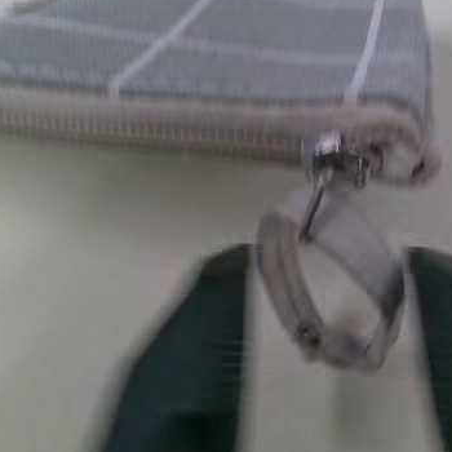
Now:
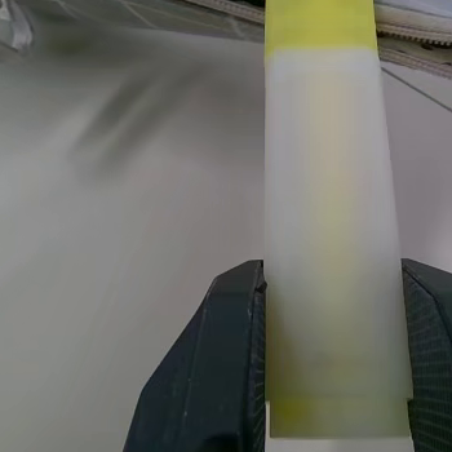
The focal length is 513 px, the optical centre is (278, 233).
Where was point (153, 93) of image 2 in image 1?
hidden
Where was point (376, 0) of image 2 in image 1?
moved
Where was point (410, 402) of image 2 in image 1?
on the gripper
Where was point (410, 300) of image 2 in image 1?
on the gripper
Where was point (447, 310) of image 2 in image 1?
on the gripper
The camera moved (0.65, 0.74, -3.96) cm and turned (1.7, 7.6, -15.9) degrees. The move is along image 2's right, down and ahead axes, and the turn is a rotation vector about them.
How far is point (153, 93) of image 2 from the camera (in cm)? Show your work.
In image 1: hidden, so can't triangulate
Estimated depth ≈ 21.4 cm
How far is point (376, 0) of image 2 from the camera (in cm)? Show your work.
In image 1: it moved, so can't triangulate
Estimated depth ≈ 12.1 cm
